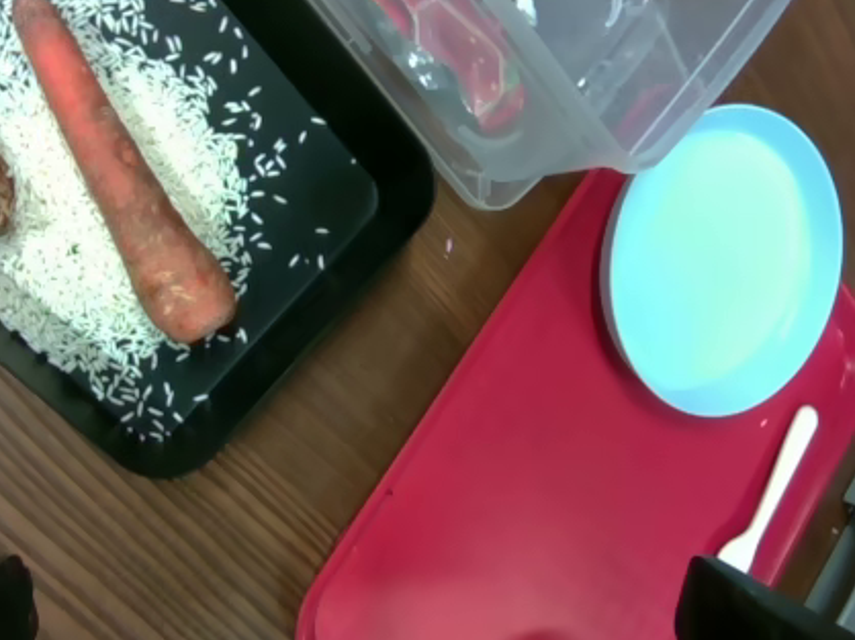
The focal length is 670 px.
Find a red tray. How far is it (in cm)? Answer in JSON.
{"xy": [493, 596], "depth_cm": 37.5}
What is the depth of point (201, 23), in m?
0.289
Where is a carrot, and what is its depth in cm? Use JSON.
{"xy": [176, 272], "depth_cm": 25.8}
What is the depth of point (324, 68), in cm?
29.3
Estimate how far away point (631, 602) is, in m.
0.417
